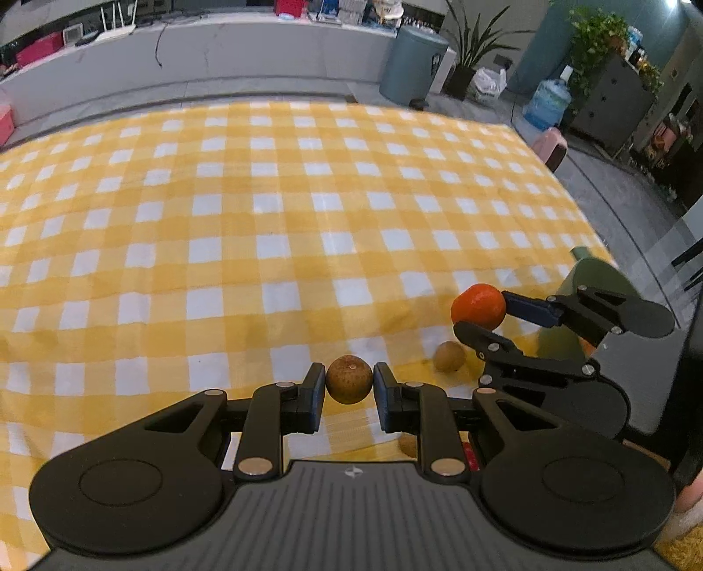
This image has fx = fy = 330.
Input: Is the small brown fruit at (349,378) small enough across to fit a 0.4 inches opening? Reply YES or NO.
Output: NO
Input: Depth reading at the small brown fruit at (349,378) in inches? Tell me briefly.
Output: 5.7 inches from the camera.
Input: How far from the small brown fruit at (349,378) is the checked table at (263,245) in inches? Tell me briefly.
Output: Looks like 7.2 inches.
